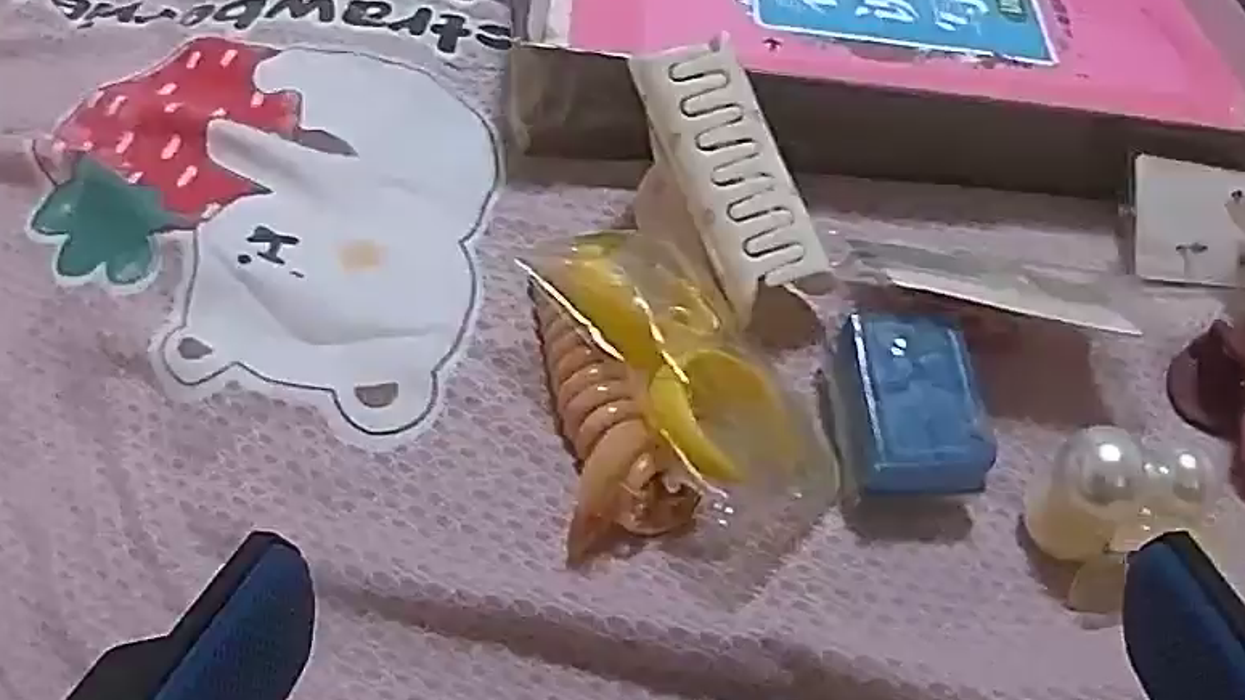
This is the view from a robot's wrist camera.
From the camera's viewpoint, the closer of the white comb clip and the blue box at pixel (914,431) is the blue box.
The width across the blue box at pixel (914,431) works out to 1.3in.
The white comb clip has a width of 1.1in.
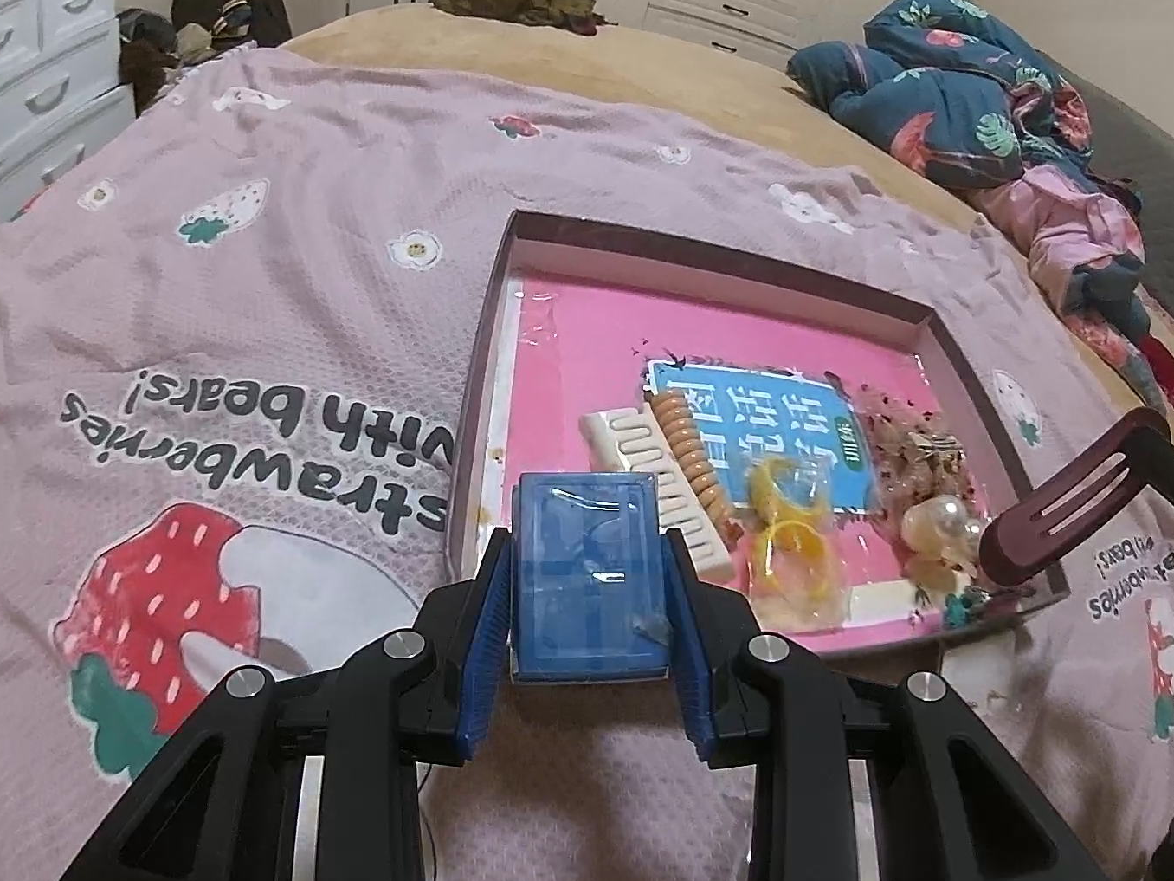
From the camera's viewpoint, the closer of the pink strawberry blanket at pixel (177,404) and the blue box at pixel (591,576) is the blue box.
